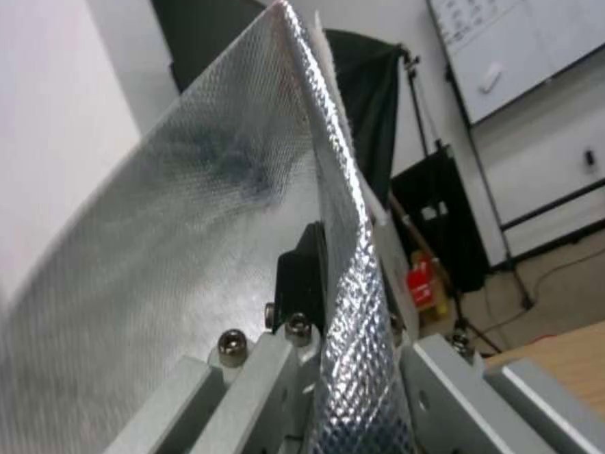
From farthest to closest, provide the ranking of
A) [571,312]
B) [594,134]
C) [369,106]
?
[594,134] → [571,312] → [369,106]

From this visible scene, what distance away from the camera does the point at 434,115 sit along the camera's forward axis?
2.434 meters

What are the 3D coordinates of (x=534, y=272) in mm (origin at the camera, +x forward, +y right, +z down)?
(2296, 1592, 237)

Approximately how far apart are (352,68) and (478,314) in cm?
171.3

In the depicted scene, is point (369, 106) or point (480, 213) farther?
point (480, 213)

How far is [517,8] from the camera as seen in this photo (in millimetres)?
1934

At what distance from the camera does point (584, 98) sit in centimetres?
218.4

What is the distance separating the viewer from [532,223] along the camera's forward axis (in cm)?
240.7

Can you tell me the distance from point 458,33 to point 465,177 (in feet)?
2.537

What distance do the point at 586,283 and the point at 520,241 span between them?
0.556 meters

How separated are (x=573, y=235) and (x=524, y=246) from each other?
300 millimetres

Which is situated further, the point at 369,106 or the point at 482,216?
the point at 482,216

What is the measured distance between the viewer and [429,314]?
2371 mm

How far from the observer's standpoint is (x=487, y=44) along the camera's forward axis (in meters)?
2.020

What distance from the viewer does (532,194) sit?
2.385 m

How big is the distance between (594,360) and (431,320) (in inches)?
75.31

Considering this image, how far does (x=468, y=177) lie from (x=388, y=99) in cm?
155.0

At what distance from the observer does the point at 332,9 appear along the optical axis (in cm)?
251.8

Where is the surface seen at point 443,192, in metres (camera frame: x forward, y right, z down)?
(2.468, 1.040, -0.188)

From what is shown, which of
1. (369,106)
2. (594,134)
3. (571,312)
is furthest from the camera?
(594,134)

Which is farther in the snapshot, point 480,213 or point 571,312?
point 480,213

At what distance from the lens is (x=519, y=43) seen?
1.969 meters

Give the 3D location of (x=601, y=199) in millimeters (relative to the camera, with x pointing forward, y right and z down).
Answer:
(2251, 2008, -139)
